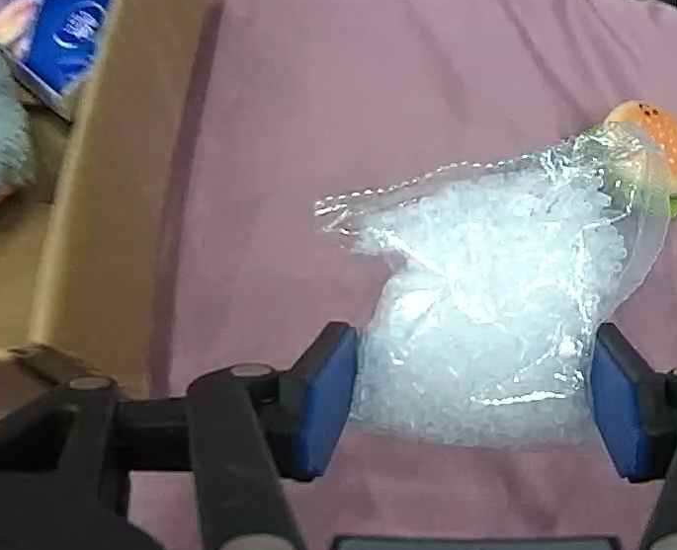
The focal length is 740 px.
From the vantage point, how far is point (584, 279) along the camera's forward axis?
0.15m

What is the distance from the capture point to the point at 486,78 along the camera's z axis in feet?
1.02

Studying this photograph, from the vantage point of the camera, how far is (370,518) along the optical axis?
24.6 cm

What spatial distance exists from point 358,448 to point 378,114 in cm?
13.8

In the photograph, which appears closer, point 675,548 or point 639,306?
point 675,548

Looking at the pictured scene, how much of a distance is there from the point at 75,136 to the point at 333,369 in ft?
0.32

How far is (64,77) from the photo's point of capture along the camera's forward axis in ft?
0.85

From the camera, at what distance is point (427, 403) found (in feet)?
0.47

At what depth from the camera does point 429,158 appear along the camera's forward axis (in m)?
0.30

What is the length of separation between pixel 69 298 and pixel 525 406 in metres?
0.11

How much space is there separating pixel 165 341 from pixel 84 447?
0.18 meters

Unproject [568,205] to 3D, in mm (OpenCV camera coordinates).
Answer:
(51, -15, 158)

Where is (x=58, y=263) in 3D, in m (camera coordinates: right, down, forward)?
(-0.067, -0.001, 0.166)

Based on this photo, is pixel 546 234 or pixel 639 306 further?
pixel 639 306

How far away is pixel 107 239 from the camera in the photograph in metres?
0.20

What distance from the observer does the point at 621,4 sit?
1.116 feet

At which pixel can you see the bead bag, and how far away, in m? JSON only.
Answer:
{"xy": [481, 294], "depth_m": 0.148}

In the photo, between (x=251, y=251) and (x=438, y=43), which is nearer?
(x=251, y=251)
